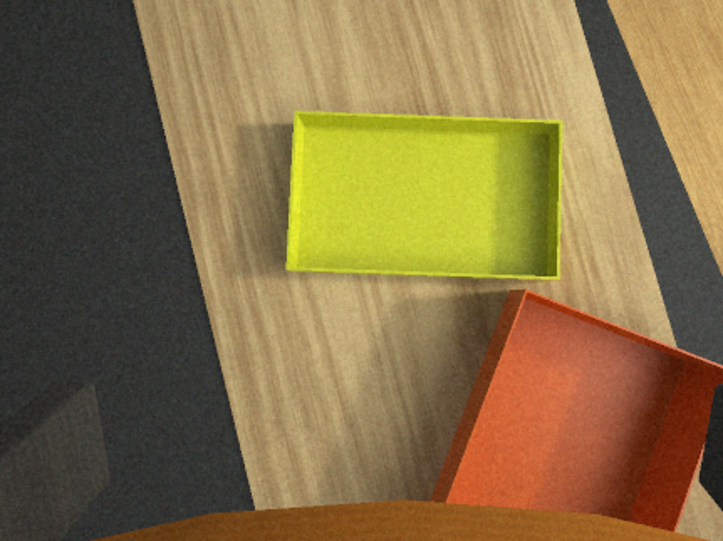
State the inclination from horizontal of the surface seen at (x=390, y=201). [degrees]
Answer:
0°.
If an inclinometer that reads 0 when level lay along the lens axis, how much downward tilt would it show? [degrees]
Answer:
84°.
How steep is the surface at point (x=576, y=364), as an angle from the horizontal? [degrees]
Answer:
0°.
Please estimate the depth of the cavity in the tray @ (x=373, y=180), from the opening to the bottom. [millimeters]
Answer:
28 millimeters.
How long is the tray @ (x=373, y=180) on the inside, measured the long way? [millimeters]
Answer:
204 millimeters.
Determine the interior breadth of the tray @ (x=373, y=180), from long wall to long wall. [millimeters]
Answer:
120 millimeters.
